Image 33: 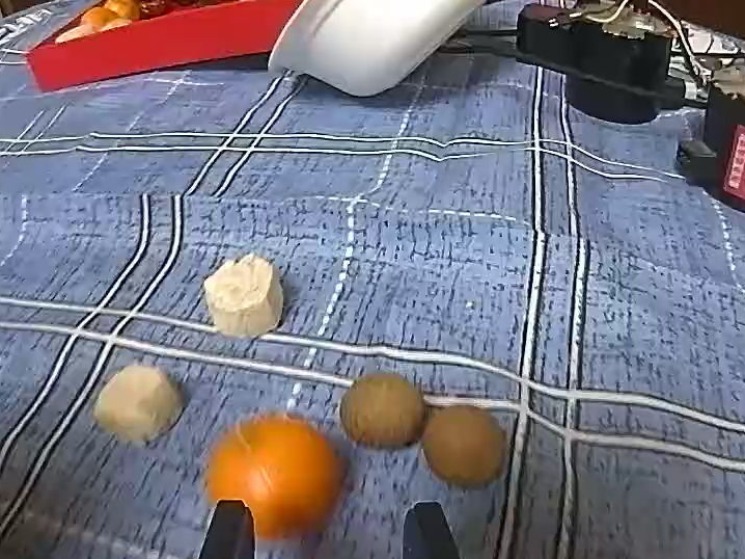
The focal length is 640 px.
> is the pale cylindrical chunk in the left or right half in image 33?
Left
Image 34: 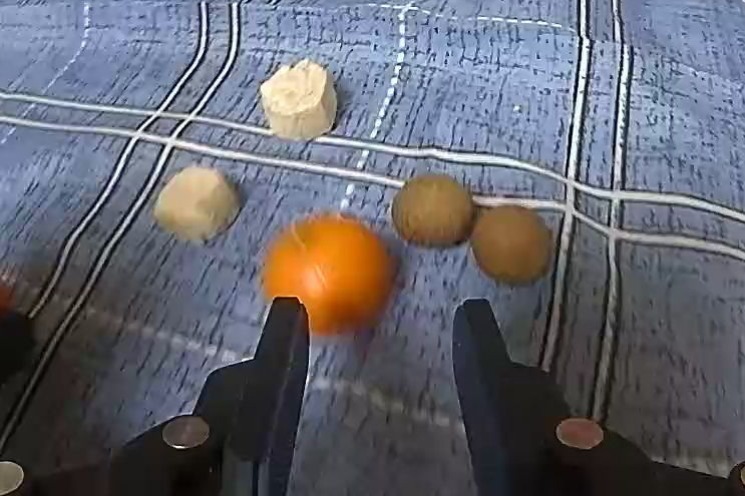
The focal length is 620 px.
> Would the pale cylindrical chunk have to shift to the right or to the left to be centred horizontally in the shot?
Right
